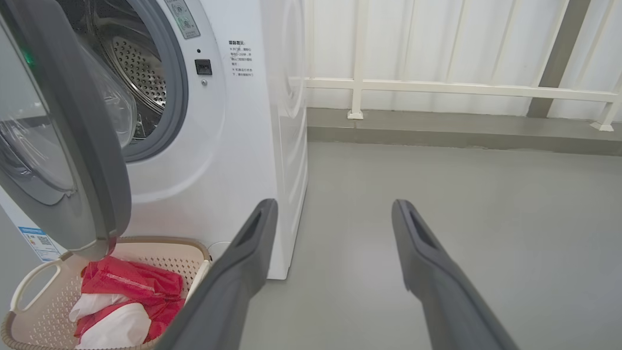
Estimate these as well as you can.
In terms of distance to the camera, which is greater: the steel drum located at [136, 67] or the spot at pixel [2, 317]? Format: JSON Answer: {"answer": "steel drum located at [136, 67]"}
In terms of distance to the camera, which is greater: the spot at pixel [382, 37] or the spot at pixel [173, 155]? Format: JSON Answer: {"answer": "spot at pixel [382, 37]"}
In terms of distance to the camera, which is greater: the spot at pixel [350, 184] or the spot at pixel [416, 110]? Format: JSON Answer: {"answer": "spot at pixel [416, 110]"}
